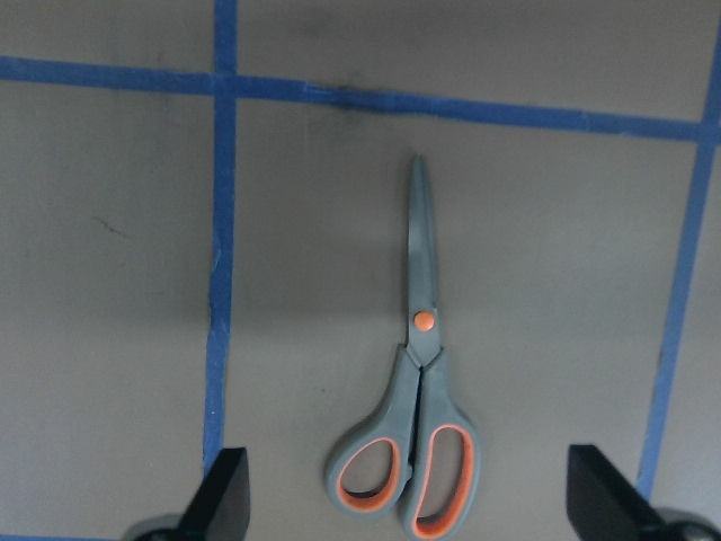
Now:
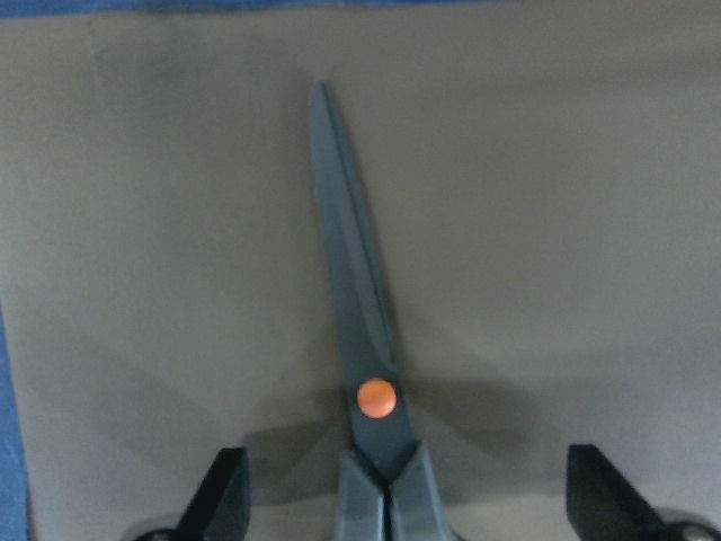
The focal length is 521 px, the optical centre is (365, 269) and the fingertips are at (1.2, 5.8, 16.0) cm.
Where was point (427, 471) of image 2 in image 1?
[447, 365]
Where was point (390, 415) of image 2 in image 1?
[430, 330]
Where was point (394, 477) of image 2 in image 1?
[427, 365]
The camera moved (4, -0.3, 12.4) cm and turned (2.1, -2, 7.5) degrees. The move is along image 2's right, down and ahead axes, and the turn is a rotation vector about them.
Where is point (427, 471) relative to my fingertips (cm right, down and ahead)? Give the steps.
Match in image 1: (447, 365)
Lens distortion: small
With the camera's turn undone = (447, 365) rotated by (-2.1, 2, -7.5) degrees = (480, 373)
Disparity in y = 373 − 471 = -98 px
Pixels from centre = 373 − 269 = 104 px
Depth = (focal length × move down − pixels from centre × move ahead) / disparity = (521 × (-0.3) − 104 × 12.4) / (-98) = (-156.3 − 1289.6) / (-98) = -1445.9 / (-98) = 14.8 cm
Right of the camera = (x − centre x) × depth / focal length = (427 − 365) × 14.8 / 521 = 1.8 cm
Down from the camera = (y − centre y) × depth / focal length = (471 − 269) × 14.8 / 521 = 5.7 cm
Offset = (right, down, depth) − fingertips = (1.8, 5.7, 14.8) − (1.2, 5.8, 16.0) = (0.6, -0.1, -1.2) cm
Would the fingertips close on that exact spot? yes
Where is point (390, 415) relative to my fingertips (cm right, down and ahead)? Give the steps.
Match in image 1: (430, 330)
Lens distortion: small
With the camera's turn undone = (430, 330) rotated by (-2.1, 2, -7.5) degrees = (458, 339)
Disparity in y = 339 − 415 = -76 px
Pixels from centre = 339 − 269 = 70 px
Depth = (focal length × move down − pixels from centre × move ahead) / disparity = (521 × (-0.3) − 70 × 12.4) / (-76) = (-156.3 − 868) / (-76) = -1024.3 / (-76) = 13.5 cm
Right of the camera = (x − centre x) × depth / focal length = (390 − 365) × 13.5 / 521 = 0.6 cm
Down from the camera = (y − centre y) × depth / focal length = (415 − 269) × 13.5 / 521 = 3.8 cm
Offset = (right, down, depth) − fingertips = (0.6, 3.8, 13.5) − (1.2, 5.8, 16.0) = (-0.6, -2.0, -2.5) cm
Would the fingertips close on that exact spot? no
